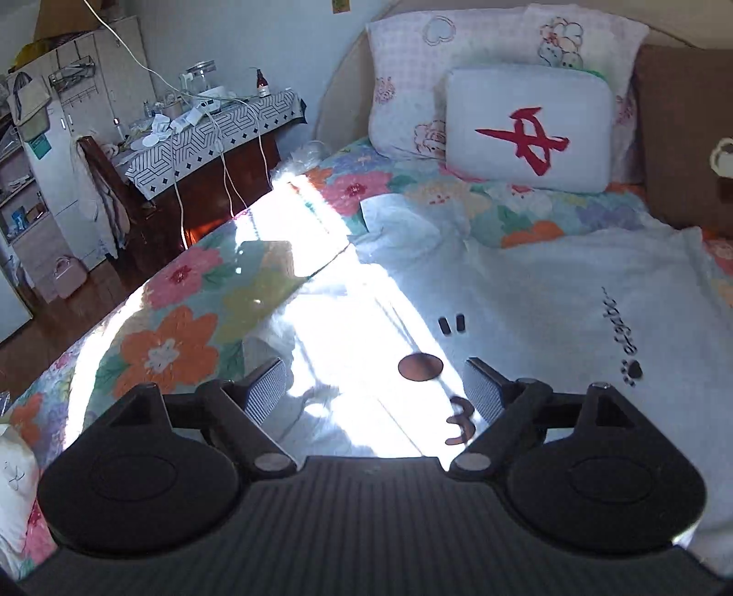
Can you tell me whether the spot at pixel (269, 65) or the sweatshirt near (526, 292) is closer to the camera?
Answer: the sweatshirt near (526, 292)
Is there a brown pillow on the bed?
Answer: Yes, on the right.
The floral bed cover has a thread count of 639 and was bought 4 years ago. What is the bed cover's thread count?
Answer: The bed cover's thread count is 639.
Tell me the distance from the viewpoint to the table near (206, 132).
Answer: 1011 mm
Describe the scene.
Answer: A pale garment with dark printed markings lies spread out on a bed with a colorful floral cover, partly lit by bright sunlight. Pillows rest at the head of the bed, and a cluttered table and cabinets stand on the left. Two black gripper jaws reach in from the bottom.
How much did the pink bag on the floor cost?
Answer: I can't tell the bag's price from the photo.
